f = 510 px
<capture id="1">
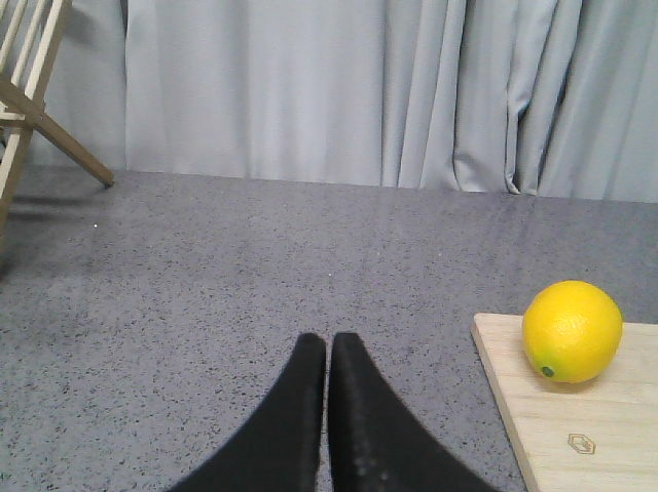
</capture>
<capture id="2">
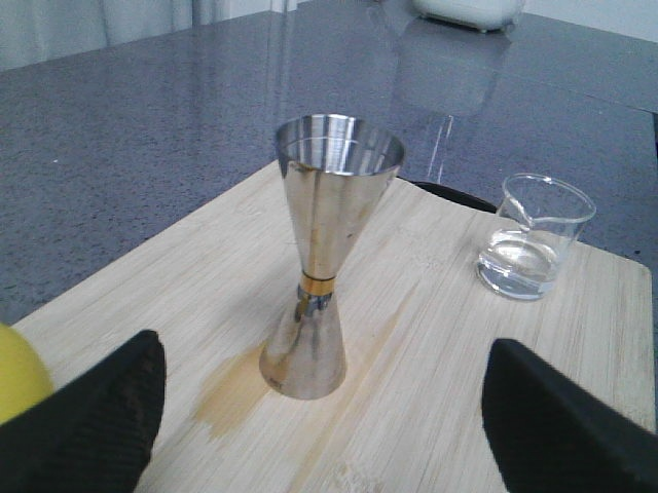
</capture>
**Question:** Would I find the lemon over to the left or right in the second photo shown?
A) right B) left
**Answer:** B)

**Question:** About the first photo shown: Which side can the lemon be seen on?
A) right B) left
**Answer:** A)

